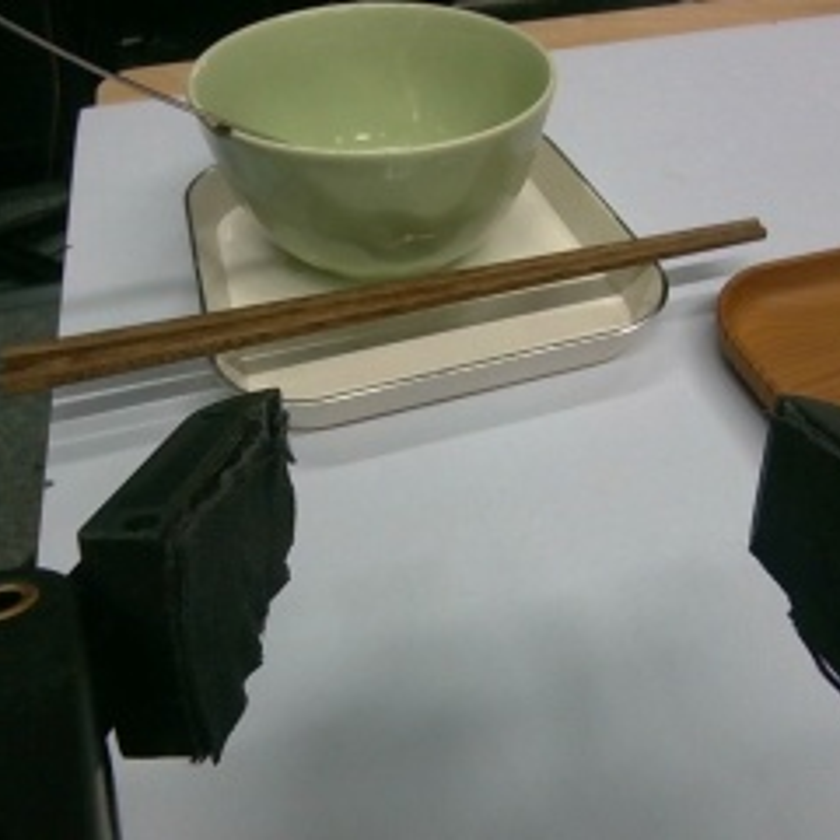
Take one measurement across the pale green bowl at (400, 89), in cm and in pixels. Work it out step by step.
True span ≈ 10.0 cm
Edges: (211, 141), (537, 141)
Apparent span = 537 − 211 = 326 px
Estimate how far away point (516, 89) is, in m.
0.28
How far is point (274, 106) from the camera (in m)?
0.29
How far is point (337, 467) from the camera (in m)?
0.22
